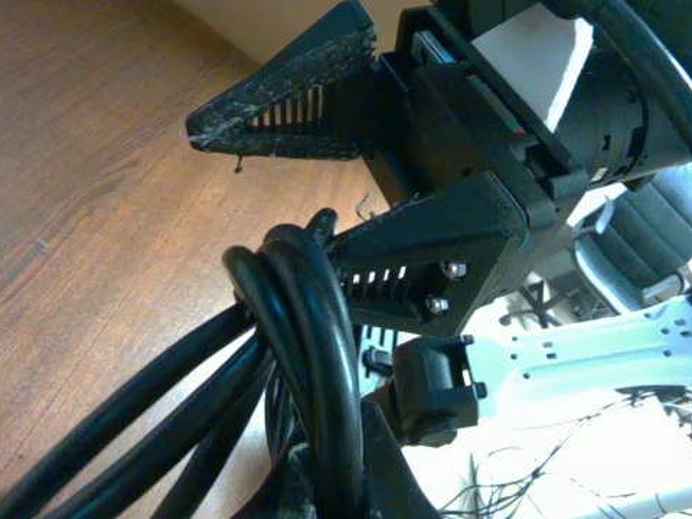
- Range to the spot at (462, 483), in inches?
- approximately 62.3 inches
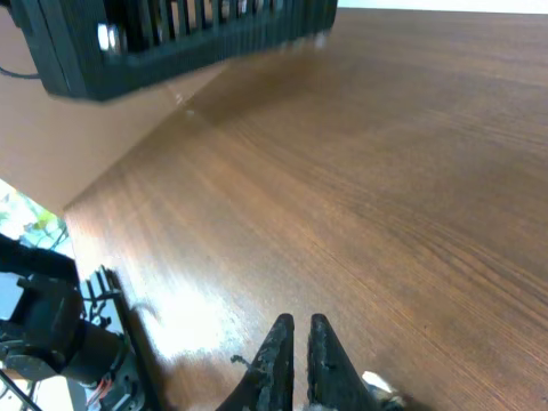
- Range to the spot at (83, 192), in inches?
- approximately 36.4 inches
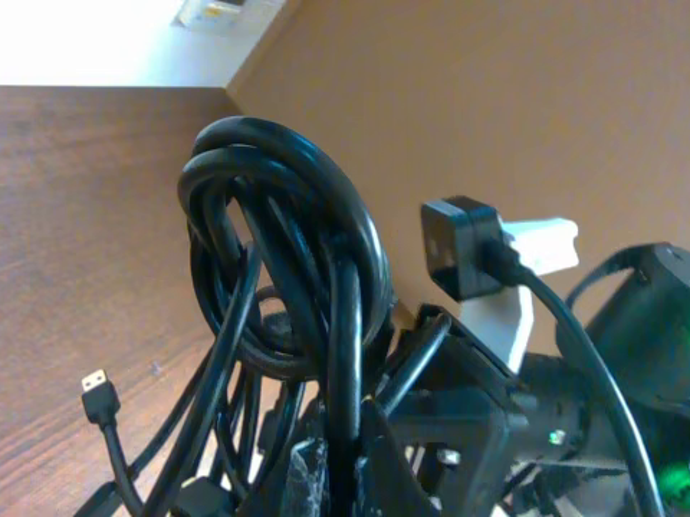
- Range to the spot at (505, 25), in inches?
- approximately 29.3 inches
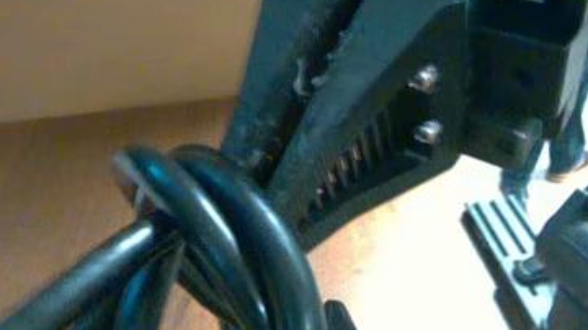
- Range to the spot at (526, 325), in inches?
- approximately 19.5 inches
